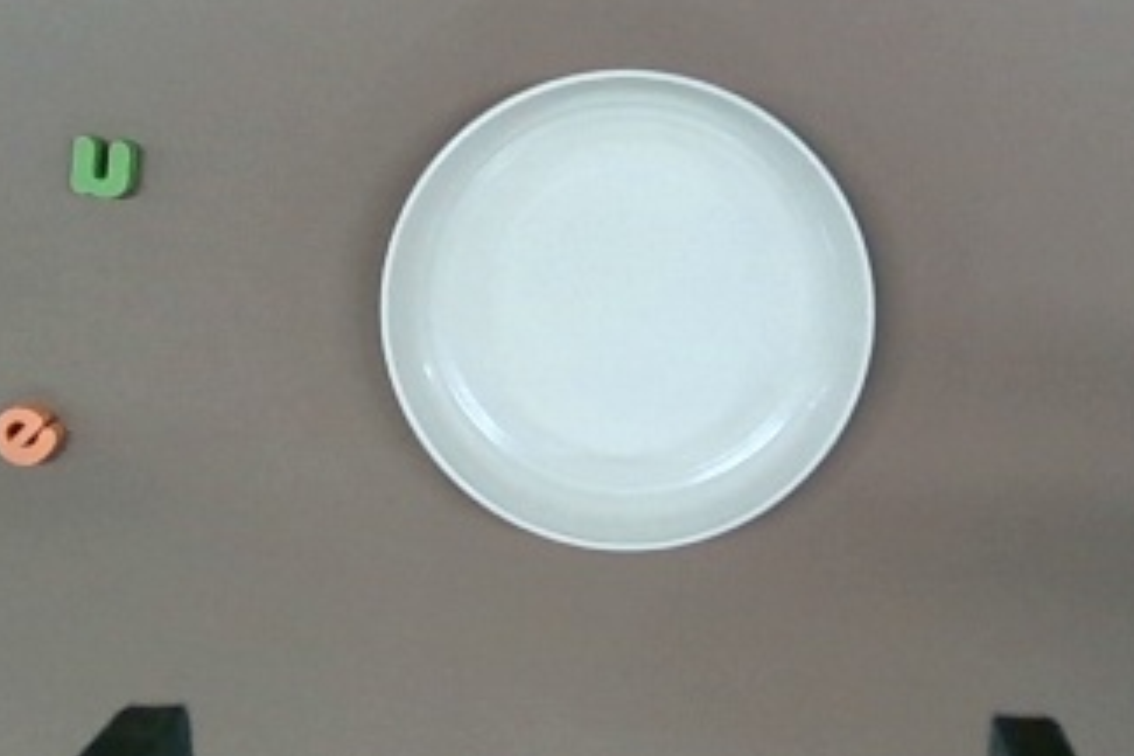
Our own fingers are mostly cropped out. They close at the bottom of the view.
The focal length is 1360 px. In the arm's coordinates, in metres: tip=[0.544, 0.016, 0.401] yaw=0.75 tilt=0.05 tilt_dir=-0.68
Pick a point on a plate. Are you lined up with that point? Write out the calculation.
Plate: pixel (624, 292)
Spot straight below the gripper: (648, 242)
Gap right in the picture ≈ -0.011 m
Gap up in the picture ≈ -0.022 m
Picture right, in the arm's axes = (cos(yaw), sin(yaw)) = (cos(0.75), sin(0.75)) = (0.732, 0.682)
Picture up, in the arm's axes = (-sin(yaw), cos(yaw)) = (-0.682, 0.732)
Move = gap right · picture right + gap up · picture up = -0.011 · (0.732, 0.682) + (-0.022) · (-0.682, 0.732) = (0.007, -0.024) m
Goal = tip + move = (0.544, 0.016) + (0.007, -0.024) = (0.551, -0.008) m
Length of the move = √(0.007² + (-0.024)²) = 0.025 m
Lined up (within 0.02 m)? 0.025 ≥ 0.02, so no
